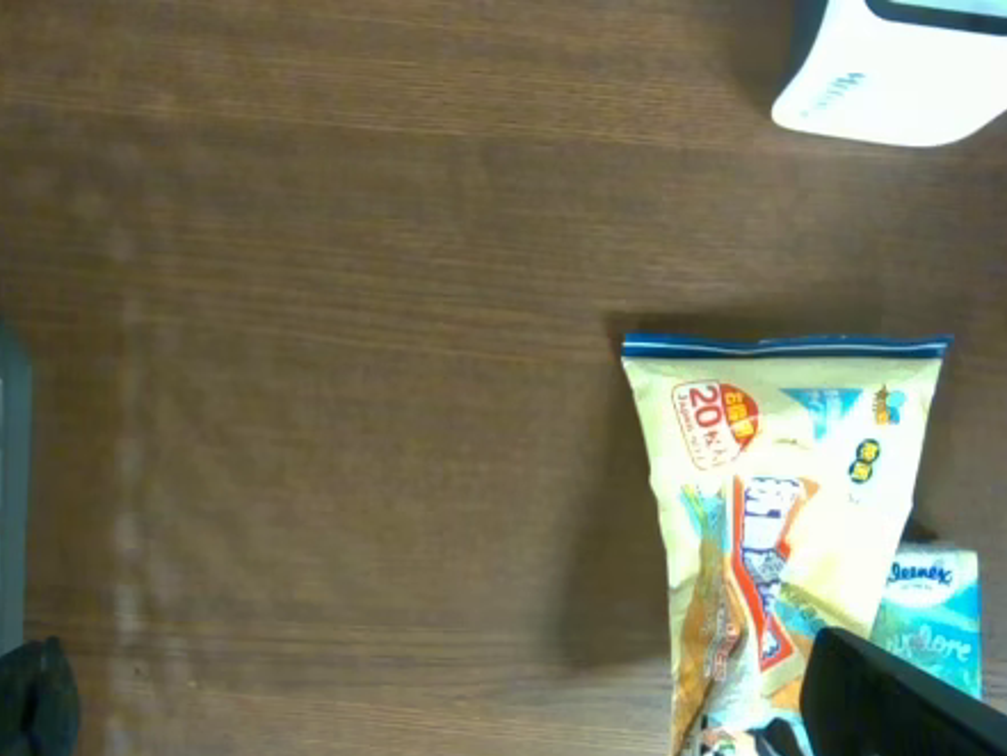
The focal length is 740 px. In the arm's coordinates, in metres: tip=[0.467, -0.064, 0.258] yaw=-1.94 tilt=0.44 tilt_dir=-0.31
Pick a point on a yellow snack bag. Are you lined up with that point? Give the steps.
Yellow snack bag: at (779, 419)
Spot straight below the gripper: (459, 471)
Offset right in the image ≈ 0.139 m
Offset up in the image ≈ 0.029 m
Image right, in the arm's axes = (cos(yaw), sin(yaw)) = (cos(-1.94), sin(-1.94)) = (-0.361, -0.933)
Image up, in the arm's axes = (-sin(yaw), cos(yaw)) = (0.933, -0.361)
Move = offset right × image right + offset up × image up = 0.139 × (-0.361, -0.933) + 0.029 × (0.933, -0.361) = (-0.023, -0.140) m
Goal = tip + move = (0.467, -0.064) + (-0.023, -0.140) = (0.444, -0.204) m
Distance to move = √((-0.023)² + (-0.140)²) = 0.142 m
Lined up (within 0.02 m)? 0.142 ≥ 0.02, so no
